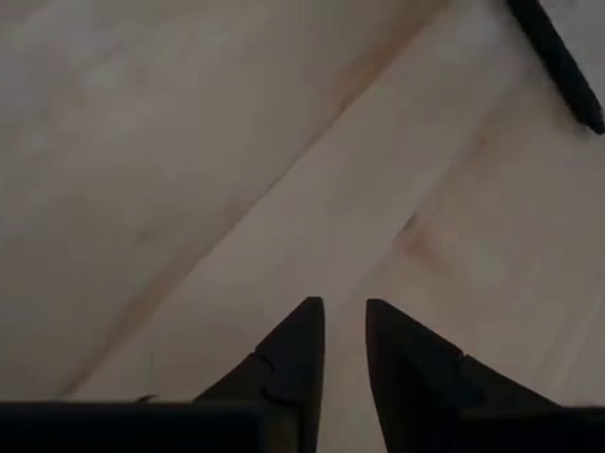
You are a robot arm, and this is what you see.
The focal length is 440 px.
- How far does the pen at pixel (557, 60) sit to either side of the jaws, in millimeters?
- Right by 108 millimeters
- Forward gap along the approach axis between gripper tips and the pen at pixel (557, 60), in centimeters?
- 12.6 centimeters
